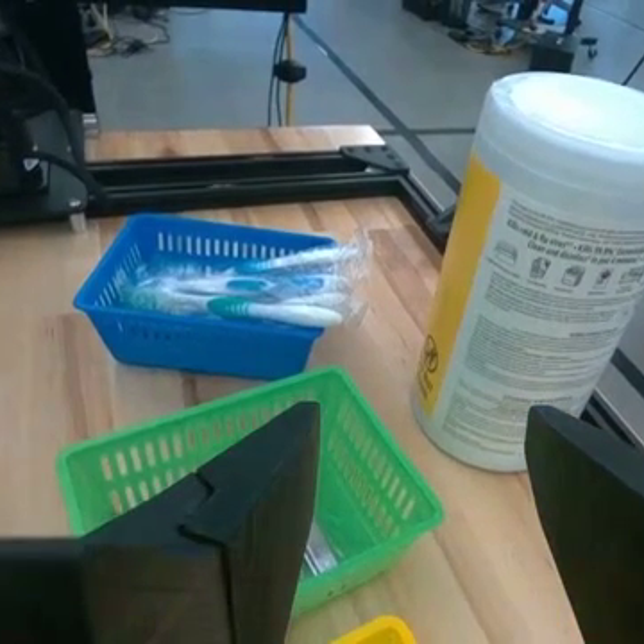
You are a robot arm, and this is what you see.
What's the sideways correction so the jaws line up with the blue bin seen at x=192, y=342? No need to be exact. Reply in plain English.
With respect to the gripper tips, the lateral displacement of the blue bin seen at x=192, y=342 is 13 centimetres to the left.

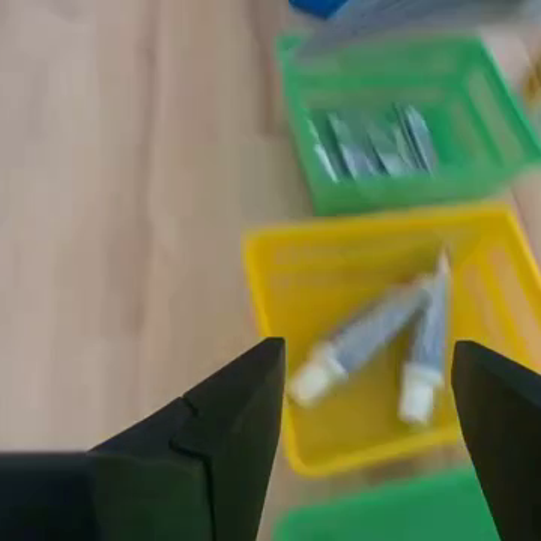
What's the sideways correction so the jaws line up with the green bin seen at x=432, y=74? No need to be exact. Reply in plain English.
With respect to the gripper tips, the lateral displacement of the green bin seen at x=432, y=74 is 6 centimetres to the right.

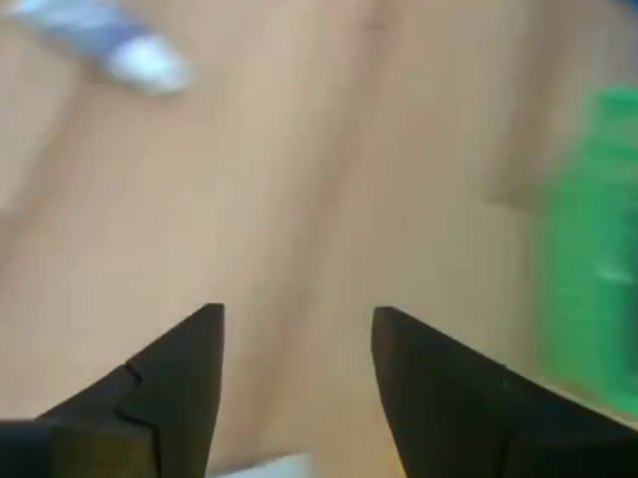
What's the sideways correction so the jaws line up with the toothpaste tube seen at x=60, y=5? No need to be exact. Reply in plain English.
With respect to the gripper tips, the lateral displacement of the toothpaste tube seen at x=60, y=5 is 11 centimetres to the left.

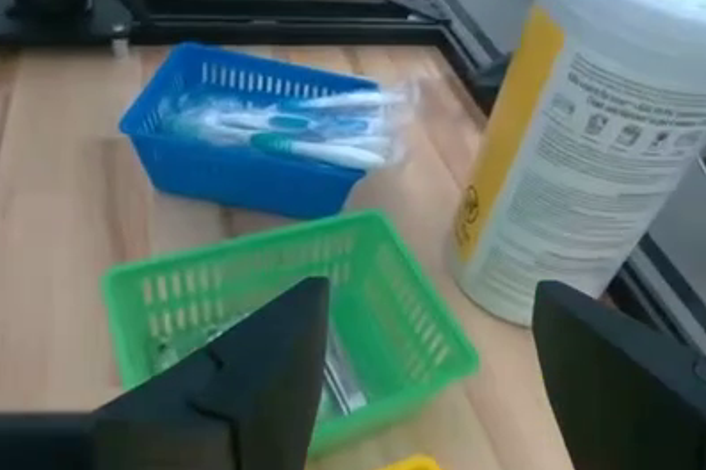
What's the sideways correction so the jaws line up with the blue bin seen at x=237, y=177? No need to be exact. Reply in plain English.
With respect to the gripper tips, the lateral displacement of the blue bin seen at x=237, y=177 is 11 centimetres to the left.

